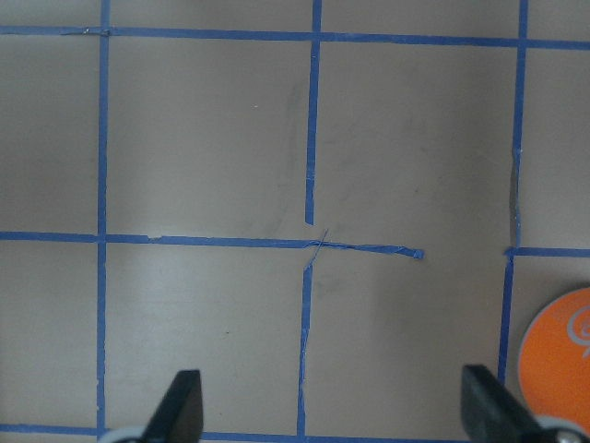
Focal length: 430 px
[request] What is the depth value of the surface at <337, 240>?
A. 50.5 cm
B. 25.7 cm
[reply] A
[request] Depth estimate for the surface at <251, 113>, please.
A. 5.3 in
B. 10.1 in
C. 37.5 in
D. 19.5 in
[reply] D
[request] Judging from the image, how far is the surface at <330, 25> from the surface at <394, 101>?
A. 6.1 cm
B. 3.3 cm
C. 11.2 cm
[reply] C
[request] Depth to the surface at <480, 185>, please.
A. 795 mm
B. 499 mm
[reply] B
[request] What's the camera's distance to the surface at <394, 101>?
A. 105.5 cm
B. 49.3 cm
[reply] B
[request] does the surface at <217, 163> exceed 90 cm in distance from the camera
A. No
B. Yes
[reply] A
